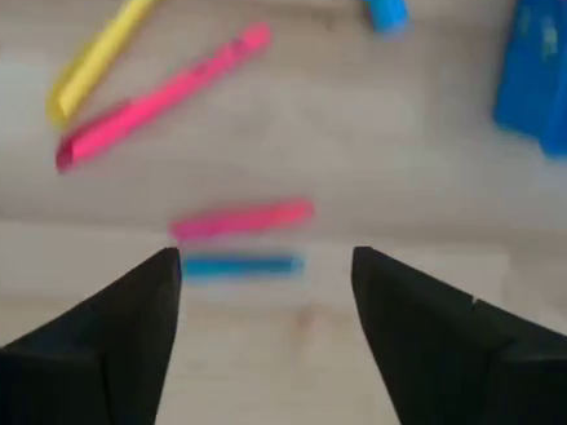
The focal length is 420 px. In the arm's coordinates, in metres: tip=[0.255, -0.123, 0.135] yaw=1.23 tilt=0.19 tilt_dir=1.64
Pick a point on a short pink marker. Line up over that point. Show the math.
Short pink marker: at (287, 213)
Going straight down, the gripper lands at: (207, 163)
Error right in the picture ~ 0.047 m
Error up in the picture ~ -0.031 m
Picture right, in the arm's axes = (cos(yaw), sin(yaw)) = (cos(1.23), sin(1.23)) = (0.334, 0.942)
Picture up, in the arm's axes = (-sin(yaw), cos(yaw)) = (-0.942, 0.334)
Move = error right * picture right + error up * picture up = 0.047 * (0.334, 0.942) + (-0.031) * (-0.942, 0.334) = (0.045, 0.034) m
New position = tip + move = (0.255, -0.123) + (0.045, 0.034) = (0.300, -0.089) m
Distance to move = sqrt(0.045**2 + 0.034**2) = 0.056 m
Lined up before moving (within 0.02 m)? 0.056 >= 0.02, so no
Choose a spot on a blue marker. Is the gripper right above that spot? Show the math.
Blue marker: at (388, 9)
Going straight down, the gripper lands at: (207, 163)
Error right in the picture ~ 0.096 m
Error up in the picture ~ 0.084 m
Picture right, in the arm's axes = (cos(yaw), sin(yaw)) = (cos(1.23), sin(1.23)) = (0.334, 0.942)
Picture up, in the arm's axes = (-sin(yaw), cos(yaw)) = (-0.942, 0.334)
Move = error right * picture right + error up * picture up = 0.096 * (0.334, 0.942) + 0.084 * (-0.942, 0.334) = (-0.047, 0.118) m
New position = tip + move = (0.255, -0.123) + (-0.047, 0.118) = (0.208, -0.005) m
Distance to move = sqrt((-0.047)**2 + 0.118**2) = 0.127 m
Lined up (within 0.02 m)? 0.127 >= 0.02, so no
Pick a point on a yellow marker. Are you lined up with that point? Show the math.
Yellow marker: at (87, 70)
Going straight down, the gripper lands at: (207, 163)
Error right in the picture ~ -0.063 m
Error up in the picture ~ 0.054 m
Picture right, in the arm's axes = (cos(yaw), sin(yaw)) = (cos(1.23), sin(1.23)) = (0.334, 0.942)
Picture up, in the arm's axes = (-sin(yaw), cos(yaw)) = (-0.942, 0.334)
Move = error right * picture right + error up * picture up = -0.063 * (0.334, 0.942) + 0.054 * (-0.942, 0.334) = (-0.072, -0.041) m
New position = tip + move = (0.255, -0.123) + (-0.072, -0.041) = (0.183, -0.164) m
Distance to move = sqrt((-0.072)**2 + (-0.041)**2) = 0.083 m
Lined up (within 0.02 m)? 0.083 >= 0.02, so no
